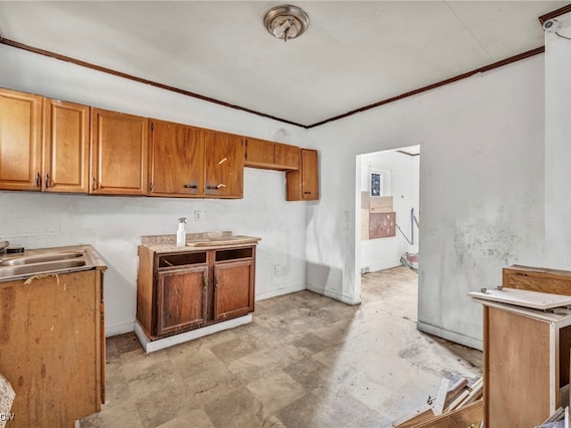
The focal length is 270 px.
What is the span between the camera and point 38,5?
5.90 feet

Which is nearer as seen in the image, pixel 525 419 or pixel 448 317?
pixel 525 419

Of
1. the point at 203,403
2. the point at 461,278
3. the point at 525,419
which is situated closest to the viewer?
the point at 525,419

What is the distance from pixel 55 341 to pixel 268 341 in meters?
1.75

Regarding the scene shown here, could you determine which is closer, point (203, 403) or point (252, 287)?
point (203, 403)

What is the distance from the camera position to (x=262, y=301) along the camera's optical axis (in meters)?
3.82

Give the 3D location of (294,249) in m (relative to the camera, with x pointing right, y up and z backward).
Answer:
(0.13, -0.57, -4.31)

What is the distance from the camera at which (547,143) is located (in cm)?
191

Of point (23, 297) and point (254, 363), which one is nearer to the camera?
point (23, 297)

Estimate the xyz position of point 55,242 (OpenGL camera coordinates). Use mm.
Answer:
(-2087, -259, -2421)

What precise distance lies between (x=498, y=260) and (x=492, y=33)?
1.90m

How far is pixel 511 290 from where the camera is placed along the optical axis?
4.37 feet

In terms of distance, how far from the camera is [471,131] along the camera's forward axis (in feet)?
8.79

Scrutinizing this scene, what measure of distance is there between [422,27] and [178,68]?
2.13 m

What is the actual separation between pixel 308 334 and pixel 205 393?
1.24 m

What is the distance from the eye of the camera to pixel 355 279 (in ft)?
12.4

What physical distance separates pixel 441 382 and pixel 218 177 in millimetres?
2688

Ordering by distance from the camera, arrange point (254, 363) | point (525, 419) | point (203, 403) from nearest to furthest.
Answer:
point (525, 419), point (203, 403), point (254, 363)

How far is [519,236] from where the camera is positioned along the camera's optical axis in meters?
2.42

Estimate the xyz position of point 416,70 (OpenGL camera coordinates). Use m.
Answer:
(1.27, 1.39, -2.65)

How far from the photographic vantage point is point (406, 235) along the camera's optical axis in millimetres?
6393

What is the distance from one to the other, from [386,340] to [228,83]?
10.3 ft

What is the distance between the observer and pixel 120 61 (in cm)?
248
